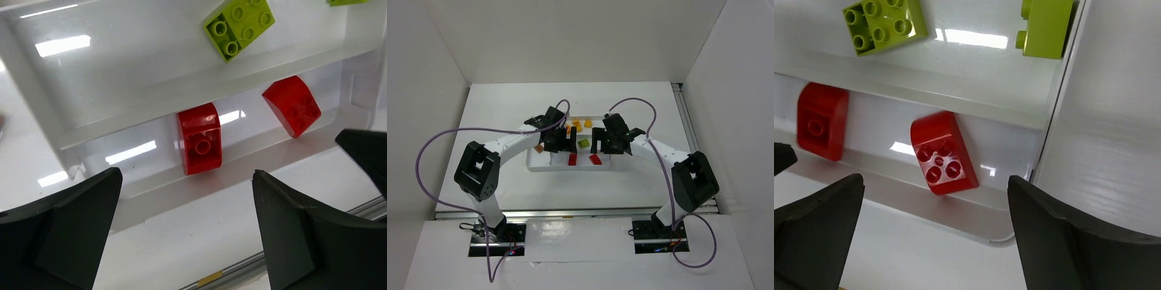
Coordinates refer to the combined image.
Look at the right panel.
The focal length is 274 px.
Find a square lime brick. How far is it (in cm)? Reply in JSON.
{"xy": [884, 19], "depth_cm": 17.1}
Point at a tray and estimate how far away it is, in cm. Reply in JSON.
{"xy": [925, 96], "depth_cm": 19.6}
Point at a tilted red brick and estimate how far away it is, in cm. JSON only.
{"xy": [943, 153], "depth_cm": 18.9}
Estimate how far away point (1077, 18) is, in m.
0.125
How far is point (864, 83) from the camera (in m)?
0.211
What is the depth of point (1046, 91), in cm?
17.1
